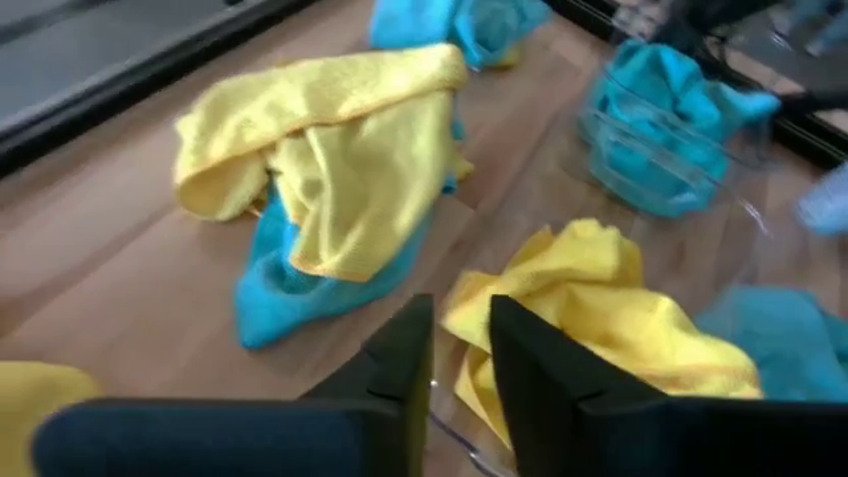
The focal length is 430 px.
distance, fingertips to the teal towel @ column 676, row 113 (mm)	393
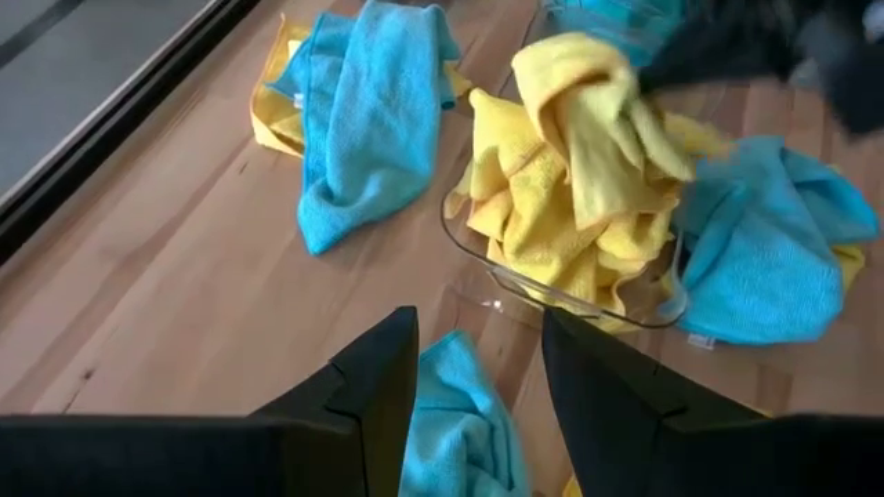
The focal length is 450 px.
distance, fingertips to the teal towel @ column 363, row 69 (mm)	355
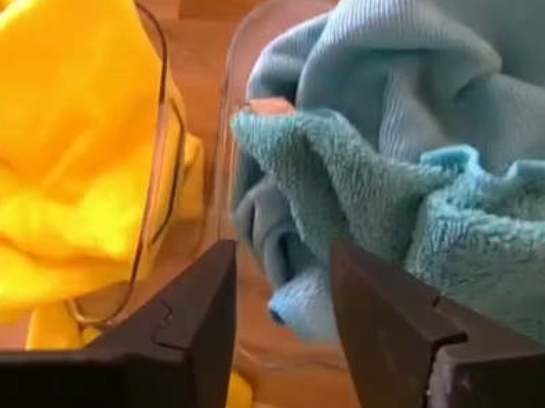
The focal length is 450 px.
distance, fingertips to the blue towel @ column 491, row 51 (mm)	132
